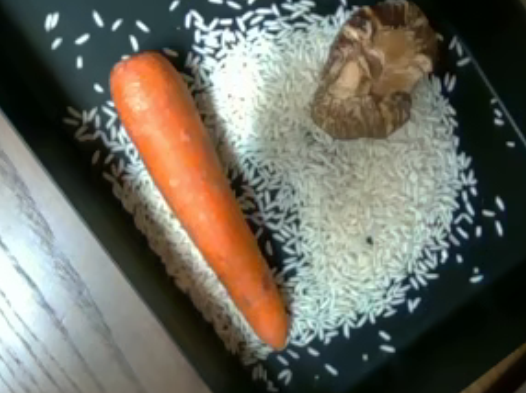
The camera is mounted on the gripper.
| the carrot - width | 0.9in |
| the carrot longest visible dimension | 5.3in |
| the carrot z-depth | 8.9in |
